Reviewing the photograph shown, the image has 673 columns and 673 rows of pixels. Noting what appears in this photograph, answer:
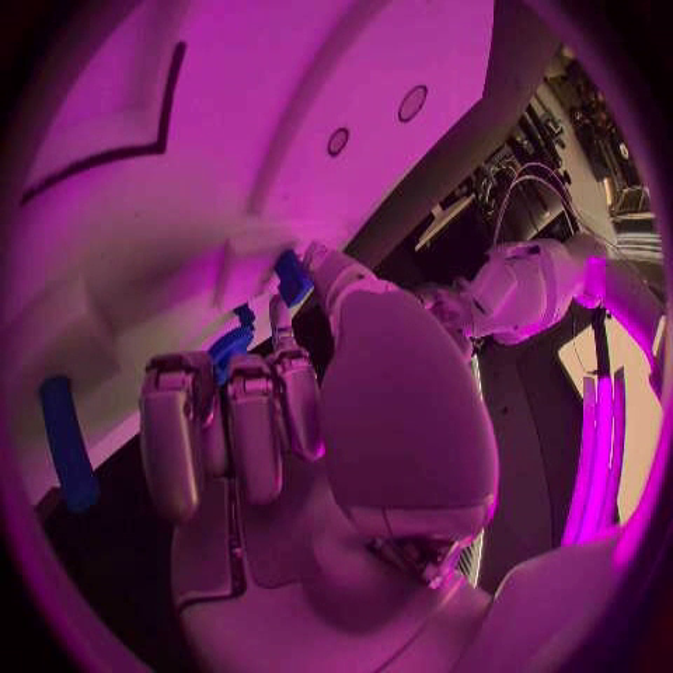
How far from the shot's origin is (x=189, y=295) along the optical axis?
0.283 feet

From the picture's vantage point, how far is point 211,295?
0.337 ft

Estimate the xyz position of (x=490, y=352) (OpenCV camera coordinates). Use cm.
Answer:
(223.8, 18.3, 211.2)

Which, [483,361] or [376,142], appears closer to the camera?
[376,142]

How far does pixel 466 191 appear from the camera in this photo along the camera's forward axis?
1.01 metres

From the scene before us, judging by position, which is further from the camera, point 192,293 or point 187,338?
point 187,338

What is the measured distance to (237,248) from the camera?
3.33 inches

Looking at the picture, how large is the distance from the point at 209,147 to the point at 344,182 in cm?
8.1

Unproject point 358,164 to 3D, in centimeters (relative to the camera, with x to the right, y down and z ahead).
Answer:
(1.6, -8.1, 9.3)

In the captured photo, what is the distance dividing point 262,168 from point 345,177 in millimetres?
54

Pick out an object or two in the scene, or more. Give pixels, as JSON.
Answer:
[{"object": "board", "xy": [168, 211]}, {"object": "blue peg", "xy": [66, 442]}]

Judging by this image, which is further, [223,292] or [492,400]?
[492,400]

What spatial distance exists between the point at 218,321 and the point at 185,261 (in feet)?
0.25

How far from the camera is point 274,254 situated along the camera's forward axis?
115 millimetres

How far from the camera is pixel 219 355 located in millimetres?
161

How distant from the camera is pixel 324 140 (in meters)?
0.06

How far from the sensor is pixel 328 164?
0.257 feet

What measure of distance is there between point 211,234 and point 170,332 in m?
0.06
